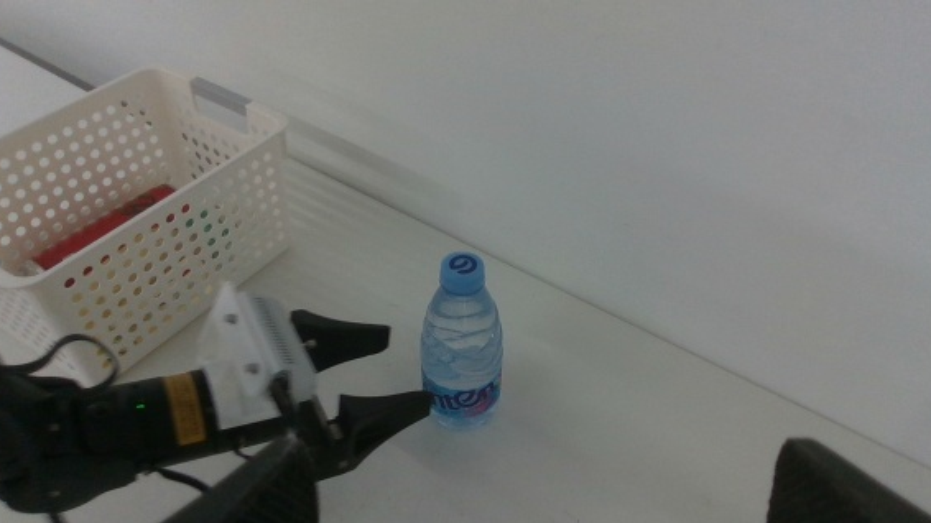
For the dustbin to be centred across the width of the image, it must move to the right.
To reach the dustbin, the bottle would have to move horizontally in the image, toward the left.
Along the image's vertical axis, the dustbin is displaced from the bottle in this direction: up.
